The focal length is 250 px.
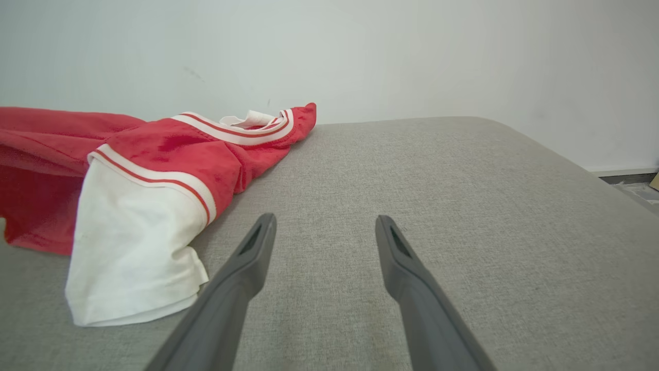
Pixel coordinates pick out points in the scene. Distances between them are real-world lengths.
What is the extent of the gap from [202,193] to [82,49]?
62.2 centimetres

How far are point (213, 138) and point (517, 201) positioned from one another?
295mm

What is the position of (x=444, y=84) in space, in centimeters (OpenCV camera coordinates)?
(28.7, -24.1, 60.9)

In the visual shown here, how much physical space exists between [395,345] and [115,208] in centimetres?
19.9

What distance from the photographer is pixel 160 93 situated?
58.2cm

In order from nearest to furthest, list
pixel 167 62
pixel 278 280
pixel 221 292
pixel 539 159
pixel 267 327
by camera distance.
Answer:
pixel 221 292, pixel 267 327, pixel 278 280, pixel 539 159, pixel 167 62

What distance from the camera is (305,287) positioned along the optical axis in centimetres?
17.0

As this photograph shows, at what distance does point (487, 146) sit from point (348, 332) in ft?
1.009

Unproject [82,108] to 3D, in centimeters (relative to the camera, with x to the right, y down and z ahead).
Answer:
(-58.7, -18.1, 58.8)

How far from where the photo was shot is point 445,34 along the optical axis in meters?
0.548

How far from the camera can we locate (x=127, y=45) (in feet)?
1.720

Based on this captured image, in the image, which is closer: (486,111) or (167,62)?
(167,62)

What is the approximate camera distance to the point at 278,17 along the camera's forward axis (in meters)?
0.515

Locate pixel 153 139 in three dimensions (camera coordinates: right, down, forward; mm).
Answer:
(-142, -37, 205)

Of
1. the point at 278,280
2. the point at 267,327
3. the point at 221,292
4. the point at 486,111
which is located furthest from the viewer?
the point at 486,111

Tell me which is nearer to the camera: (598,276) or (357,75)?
(598,276)

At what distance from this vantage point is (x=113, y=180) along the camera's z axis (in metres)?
0.177

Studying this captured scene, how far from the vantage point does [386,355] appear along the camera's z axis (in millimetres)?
138

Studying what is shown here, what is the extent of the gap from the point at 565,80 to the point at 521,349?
79.0 cm

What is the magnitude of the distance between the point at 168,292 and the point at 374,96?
580 millimetres

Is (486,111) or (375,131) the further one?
(486,111)

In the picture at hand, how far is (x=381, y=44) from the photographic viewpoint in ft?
1.813

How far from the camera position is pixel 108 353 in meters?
0.144
